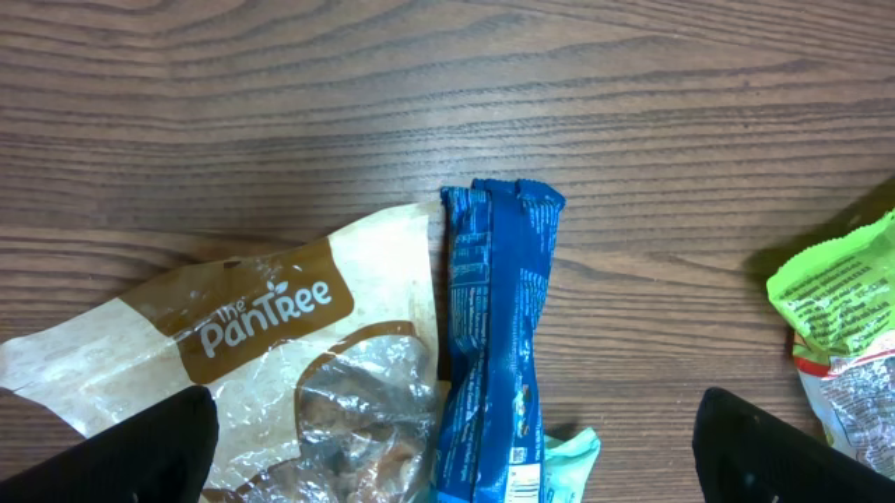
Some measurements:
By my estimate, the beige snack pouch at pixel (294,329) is 18.5 centimetres from the camera.
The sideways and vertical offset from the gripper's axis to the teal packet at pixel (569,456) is 6.3 centimetres right and 12.6 centimetres down.
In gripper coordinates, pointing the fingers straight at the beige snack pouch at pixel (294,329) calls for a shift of 6.3 centimetres left and 3.7 centimetres down.
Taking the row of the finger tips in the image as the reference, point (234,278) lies above it.
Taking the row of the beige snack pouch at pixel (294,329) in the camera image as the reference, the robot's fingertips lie below it.
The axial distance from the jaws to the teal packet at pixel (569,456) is 9.4 centimetres.
